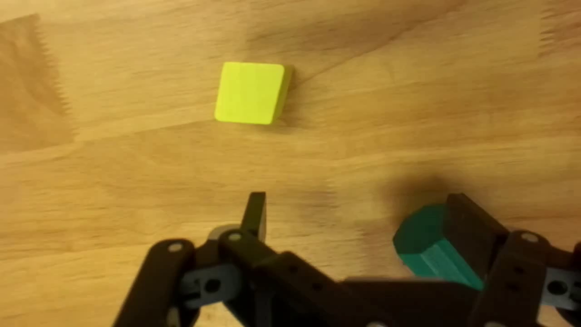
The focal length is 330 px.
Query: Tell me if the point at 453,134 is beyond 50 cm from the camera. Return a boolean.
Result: False
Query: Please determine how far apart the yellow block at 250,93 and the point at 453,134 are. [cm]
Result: Around 11 cm, point to point.
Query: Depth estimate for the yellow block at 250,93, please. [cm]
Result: Roughly 16 cm from the viewpoint.
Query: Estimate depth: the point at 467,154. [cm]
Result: Approximately 19 cm.
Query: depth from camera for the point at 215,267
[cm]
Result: 11 cm, roughly.
